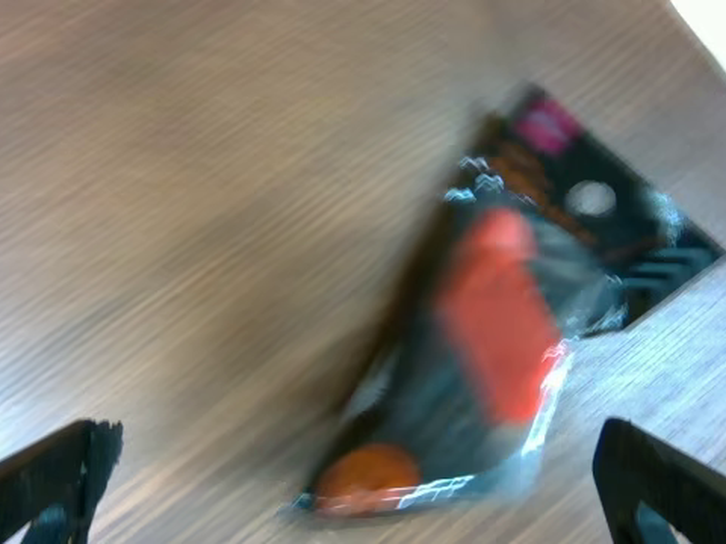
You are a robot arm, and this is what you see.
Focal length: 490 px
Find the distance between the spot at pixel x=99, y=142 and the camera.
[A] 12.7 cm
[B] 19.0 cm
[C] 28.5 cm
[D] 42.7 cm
[A]

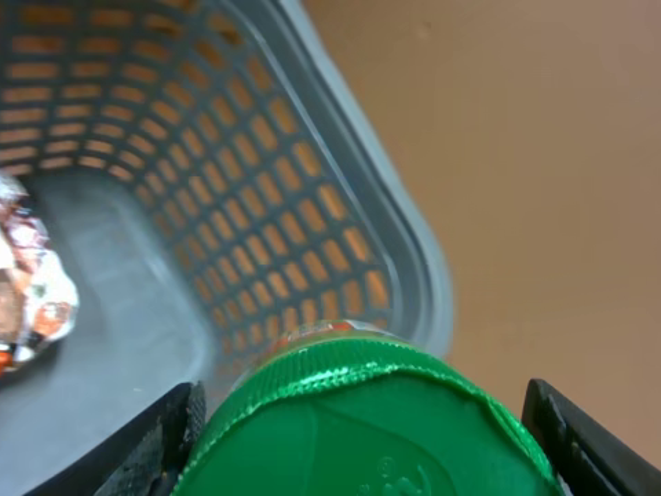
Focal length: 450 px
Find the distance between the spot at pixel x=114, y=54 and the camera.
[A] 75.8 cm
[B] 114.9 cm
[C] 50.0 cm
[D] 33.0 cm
[D]

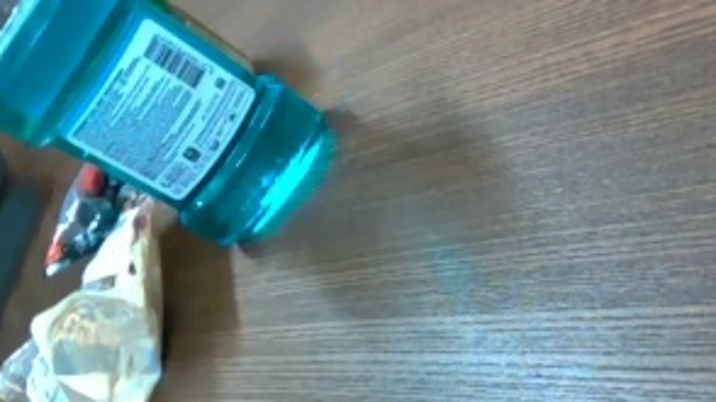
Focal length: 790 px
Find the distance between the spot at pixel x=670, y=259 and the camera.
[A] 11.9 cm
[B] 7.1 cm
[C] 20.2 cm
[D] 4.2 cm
[C]

